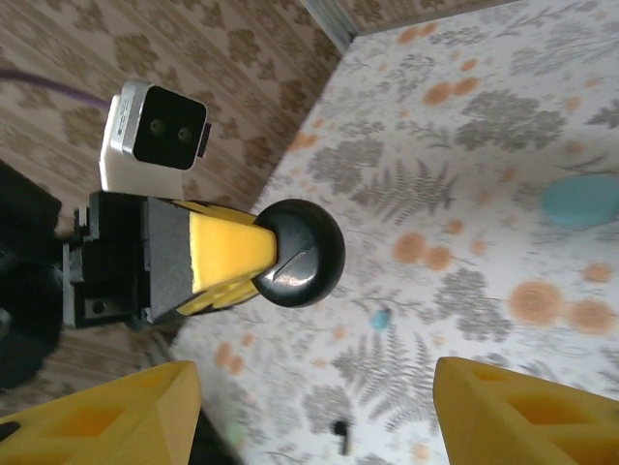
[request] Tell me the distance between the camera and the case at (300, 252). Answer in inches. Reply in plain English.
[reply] The case at (300, 252) is at a depth of 6.3 inches.
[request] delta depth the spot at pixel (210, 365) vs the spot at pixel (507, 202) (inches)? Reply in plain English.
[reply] The depth of the spot at pixel (210, 365) exceeds that of the spot at pixel (507, 202) by 7.6 inches.
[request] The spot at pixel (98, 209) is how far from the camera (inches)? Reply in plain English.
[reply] The spot at pixel (98, 209) appears at a camera distance of 7.1 inches.
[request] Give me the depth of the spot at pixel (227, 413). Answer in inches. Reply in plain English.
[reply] The camera depth at the spot at pixel (227, 413) is 20.3 inches.
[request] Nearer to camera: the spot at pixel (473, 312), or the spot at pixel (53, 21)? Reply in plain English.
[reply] Between the spot at pixel (473, 312) and the spot at pixel (53, 21), the lens is nearest to the spot at pixel (473, 312).
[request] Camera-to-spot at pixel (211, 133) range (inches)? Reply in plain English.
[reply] The z-distance from the camera to the spot at pixel (211, 133) is 28.0 inches.
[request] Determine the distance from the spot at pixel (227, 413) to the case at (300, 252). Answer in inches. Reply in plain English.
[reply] In the real scene, the spot at pixel (227, 413) and the case at (300, 252) are separated by 17.4 inches, point to point.
